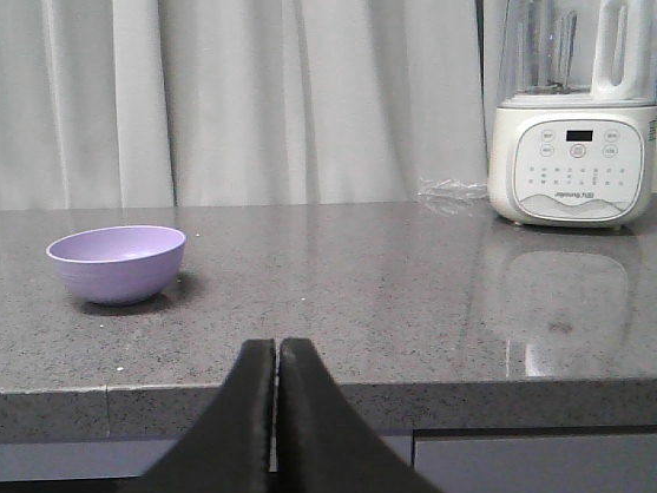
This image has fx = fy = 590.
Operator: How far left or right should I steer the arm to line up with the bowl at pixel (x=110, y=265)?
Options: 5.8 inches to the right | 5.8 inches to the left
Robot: 5.8 inches to the left
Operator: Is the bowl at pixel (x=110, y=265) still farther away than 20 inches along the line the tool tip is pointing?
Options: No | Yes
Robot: No
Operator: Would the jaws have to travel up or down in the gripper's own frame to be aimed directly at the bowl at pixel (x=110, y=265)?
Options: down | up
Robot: down
